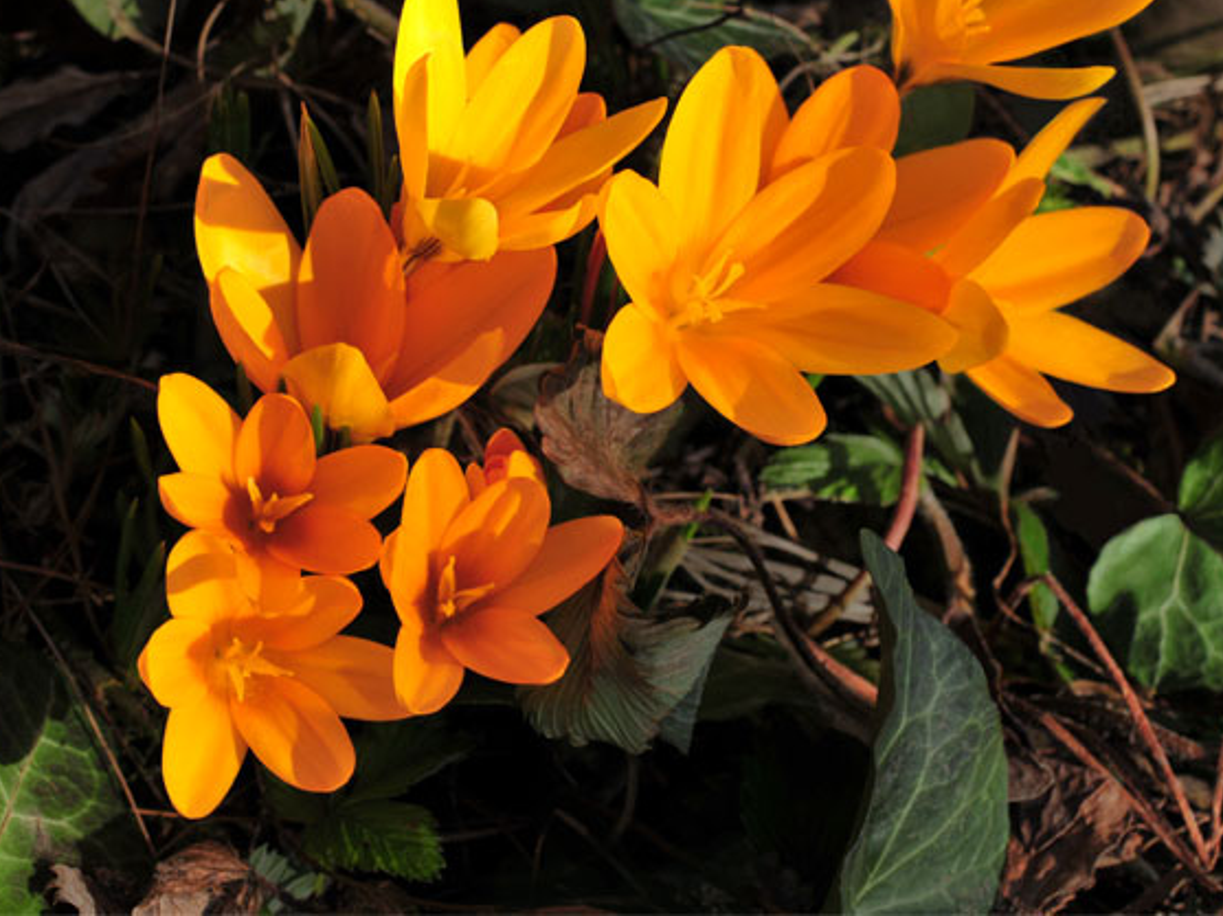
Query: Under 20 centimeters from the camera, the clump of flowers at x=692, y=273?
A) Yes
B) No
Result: B
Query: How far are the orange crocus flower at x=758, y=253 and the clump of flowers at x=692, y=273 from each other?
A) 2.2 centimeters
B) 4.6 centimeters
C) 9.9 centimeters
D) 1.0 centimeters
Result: D
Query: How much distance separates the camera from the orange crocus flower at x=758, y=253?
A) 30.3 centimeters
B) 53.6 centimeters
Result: A
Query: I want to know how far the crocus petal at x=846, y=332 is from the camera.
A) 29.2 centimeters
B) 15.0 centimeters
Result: A
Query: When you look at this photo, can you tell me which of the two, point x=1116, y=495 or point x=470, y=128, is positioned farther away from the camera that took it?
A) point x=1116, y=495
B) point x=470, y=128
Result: A
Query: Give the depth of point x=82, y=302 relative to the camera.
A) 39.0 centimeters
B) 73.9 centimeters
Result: A
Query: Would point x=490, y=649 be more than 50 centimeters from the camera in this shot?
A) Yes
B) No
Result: B
